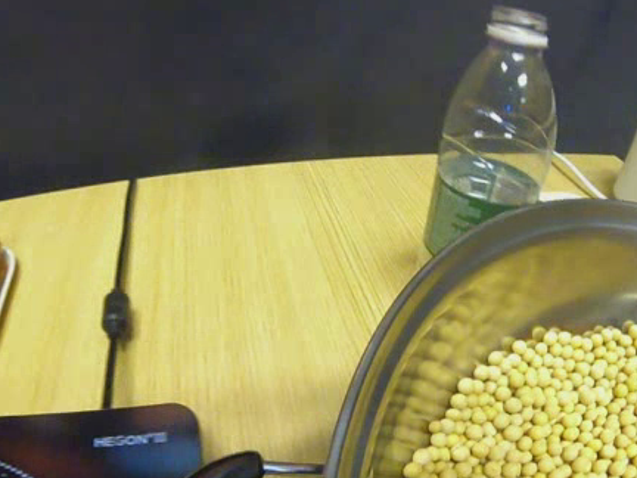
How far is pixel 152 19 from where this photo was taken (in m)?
0.389

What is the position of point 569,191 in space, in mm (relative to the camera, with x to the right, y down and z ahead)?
(284, -68, 480)

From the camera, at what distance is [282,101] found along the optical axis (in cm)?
47.3

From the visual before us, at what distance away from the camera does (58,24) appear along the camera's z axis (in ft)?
1.198

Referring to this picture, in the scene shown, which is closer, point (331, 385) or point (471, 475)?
point (471, 475)

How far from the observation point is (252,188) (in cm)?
45.3

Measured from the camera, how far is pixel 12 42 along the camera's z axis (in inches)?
14.23

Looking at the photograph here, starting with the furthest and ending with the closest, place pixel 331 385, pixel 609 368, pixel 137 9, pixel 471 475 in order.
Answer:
pixel 137 9 → pixel 331 385 → pixel 609 368 → pixel 471 475

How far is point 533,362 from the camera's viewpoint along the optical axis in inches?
7.80

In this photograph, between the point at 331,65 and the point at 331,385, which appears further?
the point at 331,65

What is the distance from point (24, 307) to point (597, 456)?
0.375 metres

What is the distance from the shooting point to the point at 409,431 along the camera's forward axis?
0.537 ft

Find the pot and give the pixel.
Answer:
(593, 261)

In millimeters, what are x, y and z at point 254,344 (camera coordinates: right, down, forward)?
(-40, 75, 288)

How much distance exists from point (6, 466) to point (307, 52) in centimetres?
45.7

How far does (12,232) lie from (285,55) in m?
0.332

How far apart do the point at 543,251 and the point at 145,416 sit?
195 millimetres

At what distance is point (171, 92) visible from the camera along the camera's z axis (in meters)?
0.441

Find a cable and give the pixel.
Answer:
(117,304)
